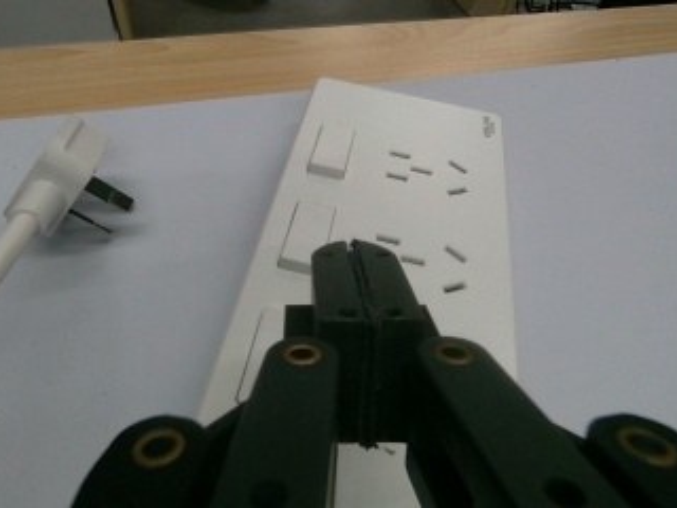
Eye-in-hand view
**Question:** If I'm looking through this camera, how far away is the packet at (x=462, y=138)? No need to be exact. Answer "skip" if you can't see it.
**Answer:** skip

**Question:** Depth reading at the spot at (x=413, y=140)? No need to be exact.
**Answer:** about 8 in

**Question:** Where in the image do you see the white power strip, and how far from the camera (in inches)? Answer "skip" if you can't see it.
**Answer:** (x=419, y=180), 7 in

**Question:** How far from the spot at (x=331, y=396) is the spot at (x=299, y=174)? No need to be exact.
**Answer:** about 5 in

